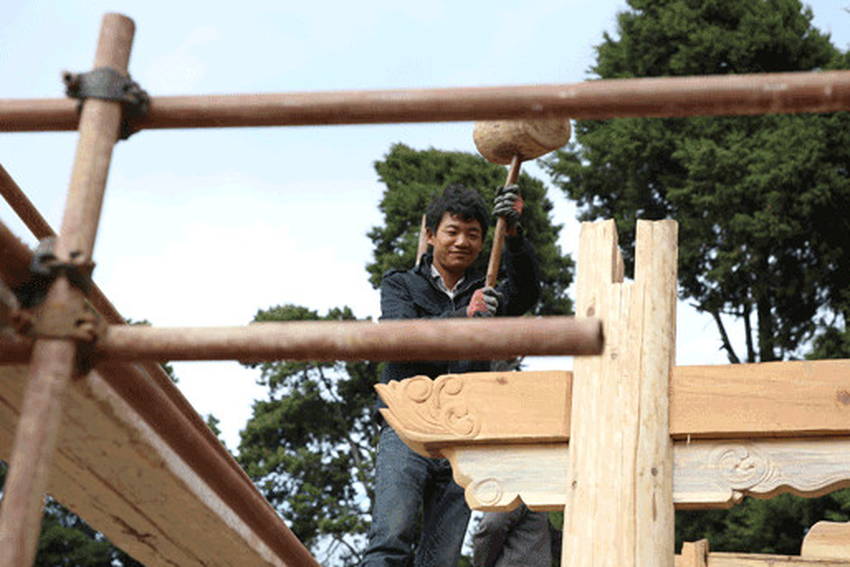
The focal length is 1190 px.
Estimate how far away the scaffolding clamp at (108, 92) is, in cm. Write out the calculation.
Opposite edges: (63, 72), (137, 130)
Physical size ~ 14.2 cm
Size in pixels = sqrt((137 - 63)**2 + (130 - 72)**2) = 94 px
Depth = focal length * physical size / size in pixels = 1190 * 14.2 / 94 = 179.8 cm
